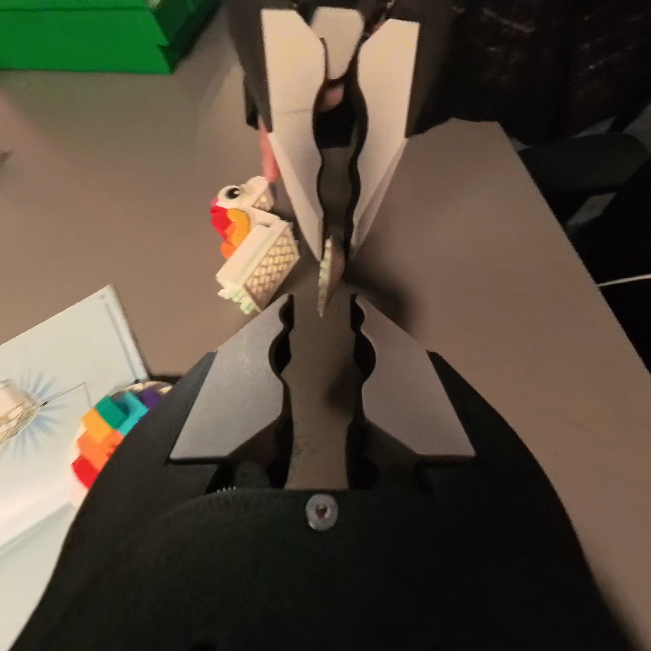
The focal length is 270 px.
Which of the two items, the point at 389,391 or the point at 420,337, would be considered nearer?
the point at 389,391

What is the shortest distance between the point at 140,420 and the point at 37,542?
12.7 centimetres

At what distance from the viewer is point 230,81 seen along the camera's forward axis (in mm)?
279

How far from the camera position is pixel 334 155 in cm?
22.5

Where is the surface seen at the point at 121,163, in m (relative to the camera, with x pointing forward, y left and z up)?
(0.244, 0.182, 0.145)

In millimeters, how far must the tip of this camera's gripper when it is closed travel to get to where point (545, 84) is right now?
247

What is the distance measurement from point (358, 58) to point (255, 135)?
159 mm

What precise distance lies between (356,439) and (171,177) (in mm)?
253

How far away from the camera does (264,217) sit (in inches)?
6.86

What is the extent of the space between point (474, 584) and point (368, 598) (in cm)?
1.7

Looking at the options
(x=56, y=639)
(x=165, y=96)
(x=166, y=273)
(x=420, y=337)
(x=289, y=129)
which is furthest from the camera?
(x=165, y=96)

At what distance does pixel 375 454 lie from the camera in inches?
2.86

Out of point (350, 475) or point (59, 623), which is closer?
point (59, 623)

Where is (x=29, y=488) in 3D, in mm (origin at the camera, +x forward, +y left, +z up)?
(139, 151, -83)

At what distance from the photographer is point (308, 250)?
0.629ft

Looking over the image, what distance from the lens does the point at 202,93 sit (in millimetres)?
275

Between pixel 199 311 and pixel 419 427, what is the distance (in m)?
0.158

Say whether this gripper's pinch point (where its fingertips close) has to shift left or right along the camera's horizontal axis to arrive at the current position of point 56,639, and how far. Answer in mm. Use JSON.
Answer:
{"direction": "left", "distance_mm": 38}

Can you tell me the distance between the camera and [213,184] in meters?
0.225

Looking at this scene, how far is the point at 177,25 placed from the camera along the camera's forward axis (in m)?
0.269

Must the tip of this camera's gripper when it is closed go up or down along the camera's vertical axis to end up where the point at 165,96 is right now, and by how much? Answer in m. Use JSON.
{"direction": "up", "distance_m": 0.218}

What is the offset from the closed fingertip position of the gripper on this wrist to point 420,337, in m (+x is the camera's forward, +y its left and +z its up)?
(0.010, -0.056, -0.022)

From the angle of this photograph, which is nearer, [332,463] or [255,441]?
[255,441]

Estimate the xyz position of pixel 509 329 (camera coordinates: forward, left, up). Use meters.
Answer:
(0.160, -0.108, -0.002)

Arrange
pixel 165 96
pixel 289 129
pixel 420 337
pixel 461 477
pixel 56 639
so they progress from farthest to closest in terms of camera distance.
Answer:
pixel 165 96
pixel 420 337
pixel 289 129
pixel 461 477
pixel 56 639

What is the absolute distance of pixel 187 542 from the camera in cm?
4.6

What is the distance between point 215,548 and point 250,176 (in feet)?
0.802
